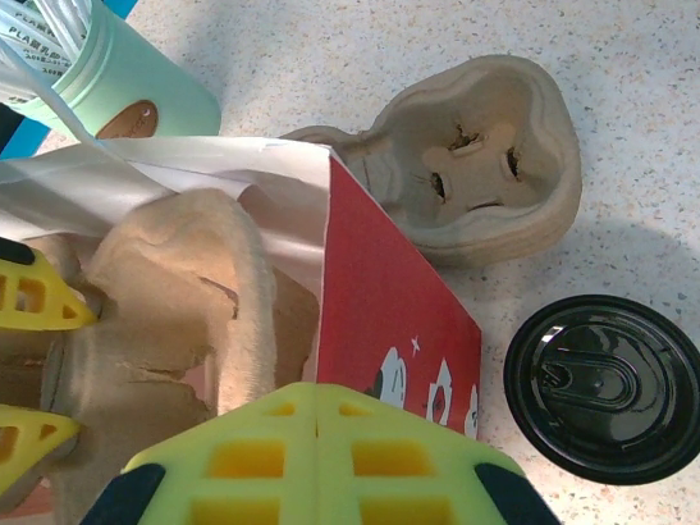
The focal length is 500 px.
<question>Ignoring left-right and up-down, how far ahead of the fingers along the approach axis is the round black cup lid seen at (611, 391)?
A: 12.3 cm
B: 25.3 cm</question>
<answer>A: 12.3 cm</answer>
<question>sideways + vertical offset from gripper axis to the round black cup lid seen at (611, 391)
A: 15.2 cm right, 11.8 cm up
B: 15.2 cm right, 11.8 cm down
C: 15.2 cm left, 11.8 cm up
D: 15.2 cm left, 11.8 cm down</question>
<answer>B: 15.2 cm right, 11.8 cm down</answer>
